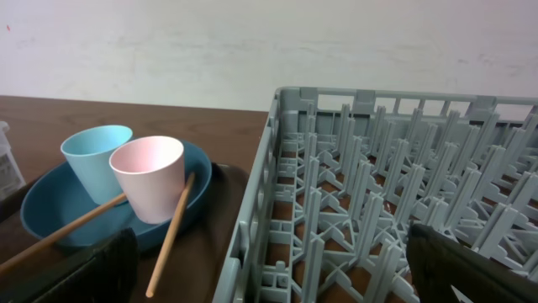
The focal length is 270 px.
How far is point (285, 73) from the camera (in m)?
0.58
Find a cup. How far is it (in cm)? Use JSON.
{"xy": [148, 160], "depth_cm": 32.8}
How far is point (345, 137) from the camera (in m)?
0.43
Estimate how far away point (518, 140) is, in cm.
38.8
